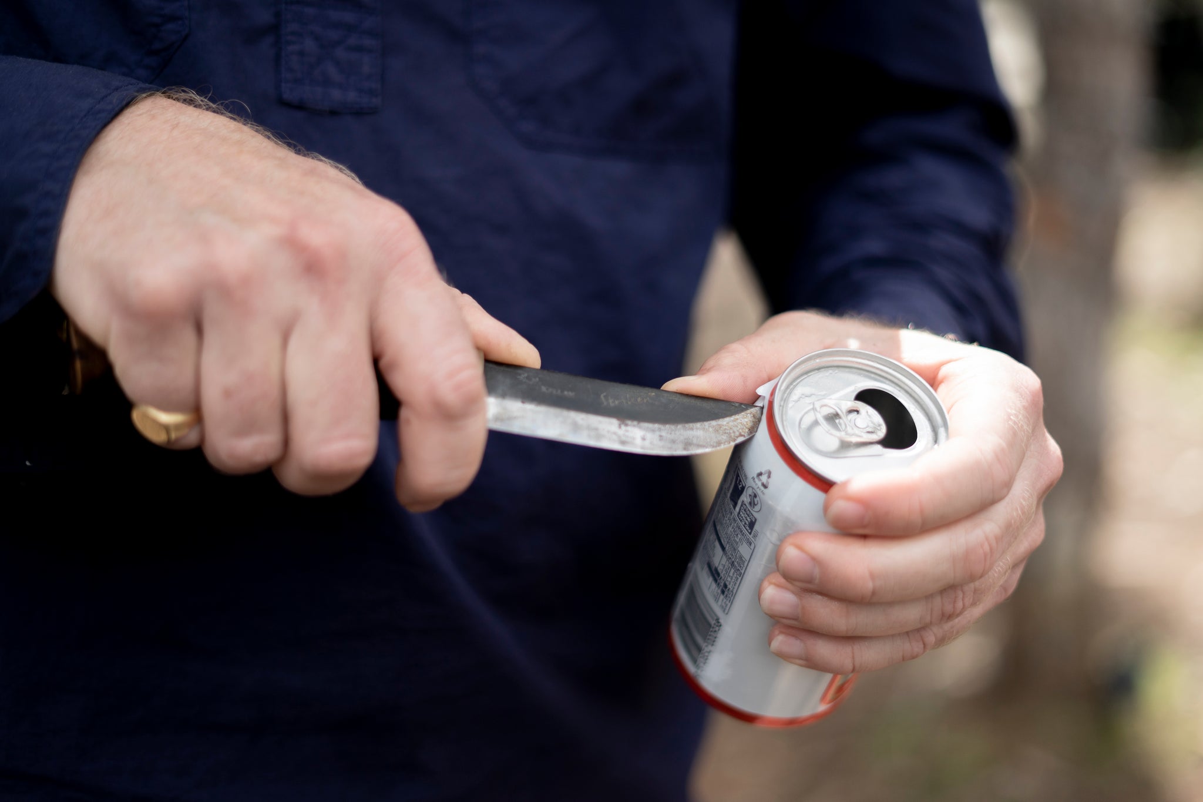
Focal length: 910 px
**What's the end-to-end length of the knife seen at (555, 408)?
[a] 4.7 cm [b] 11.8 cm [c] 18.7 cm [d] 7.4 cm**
c

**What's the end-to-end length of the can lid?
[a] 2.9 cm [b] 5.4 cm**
b

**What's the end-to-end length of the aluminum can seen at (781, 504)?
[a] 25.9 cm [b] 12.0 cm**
b

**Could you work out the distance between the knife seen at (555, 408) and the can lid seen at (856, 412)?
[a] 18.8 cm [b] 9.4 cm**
b

